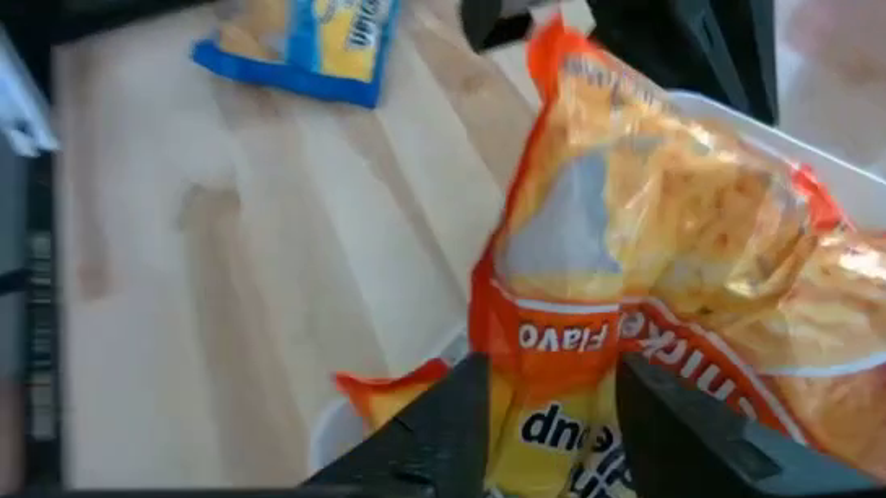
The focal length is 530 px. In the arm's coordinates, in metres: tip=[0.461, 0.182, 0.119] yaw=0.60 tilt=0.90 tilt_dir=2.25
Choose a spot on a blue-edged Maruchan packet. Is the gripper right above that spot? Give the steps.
Blue-edged Maruchan packet: at (299, 46)
Where the gripper would land: (566, 380)
Gap right in the image ~ -0.150 m
Gap up in the image ~ 0.252 m
Image right, in the arm's axes = (cos(yaw), sin(yaw)) = (cos(0.60), sin(0.60)) = (0.825, 0.565)
Image up, in the arm's axes = (-sin(yaw), cos(yaw)) = (-0.565, 0.825)
Move = gap right * image right + gap up * image up = -0.150 * (0.825, 0.565) + 0.252 * (-0.565, 0.825) = (-0.266, 0.123) m
New position = tip + move = (0.461, 0.182) + (-0.266, 0.123) = (0.195, 0.305) m
Length of the move = sqrt((-0.266)**2 + 0.123**2) = 0.293 m
Lined up (within 0.02 m)? 0.293 >= 0.02, so no
